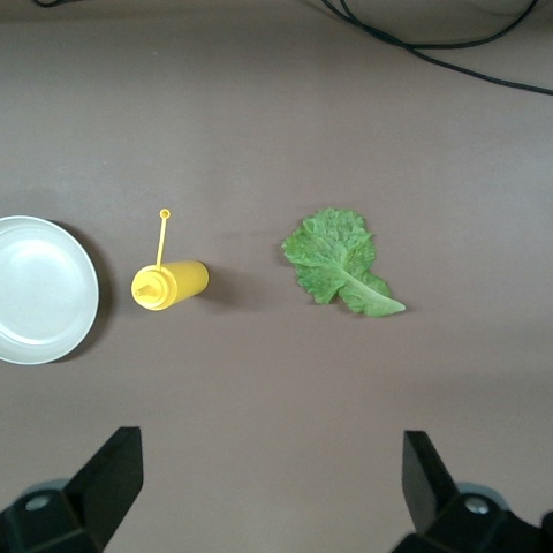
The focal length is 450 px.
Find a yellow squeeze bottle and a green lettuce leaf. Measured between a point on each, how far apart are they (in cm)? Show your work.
Yellow squeeze bottle: at (160, 285), depth ≈ 45.1 cm
Green lettuce leaf: at (330, 250), depth ≈ 57.6 cm
Gap in the image plane ≈ 18.3 cm
Depth gap = 57.6 - 45.1 = 12.5 cm
Distance = √(gap in the image plane² + depth gap²) = √(18.3² + 12.5²) = 22.2 cm
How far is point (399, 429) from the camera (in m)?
0.611
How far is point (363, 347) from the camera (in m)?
0.604
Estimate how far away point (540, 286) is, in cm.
59.1
